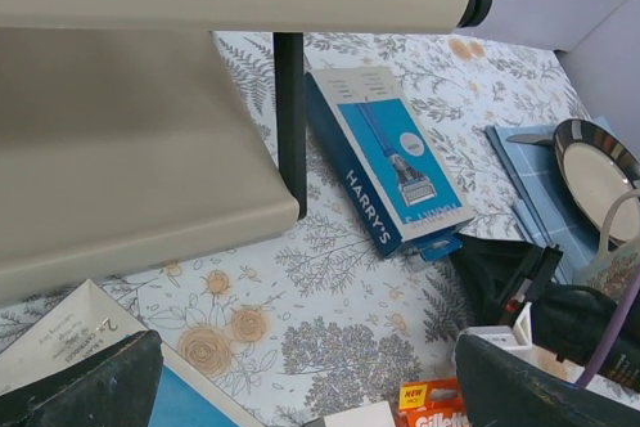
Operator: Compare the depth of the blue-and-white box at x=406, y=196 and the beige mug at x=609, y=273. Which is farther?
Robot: The beige mug
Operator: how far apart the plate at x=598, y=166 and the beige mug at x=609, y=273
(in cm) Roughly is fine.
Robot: 25 cm
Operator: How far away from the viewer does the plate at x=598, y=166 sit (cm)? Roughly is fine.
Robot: 72 cm
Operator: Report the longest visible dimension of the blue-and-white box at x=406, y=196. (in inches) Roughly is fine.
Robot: 8 in
